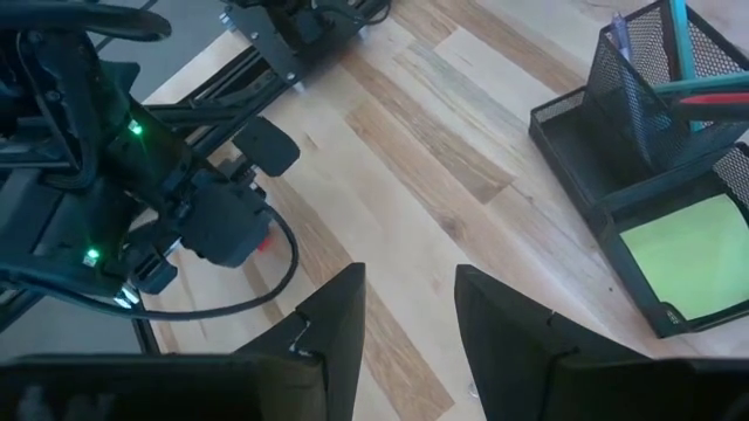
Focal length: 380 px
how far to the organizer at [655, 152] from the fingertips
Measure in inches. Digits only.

11

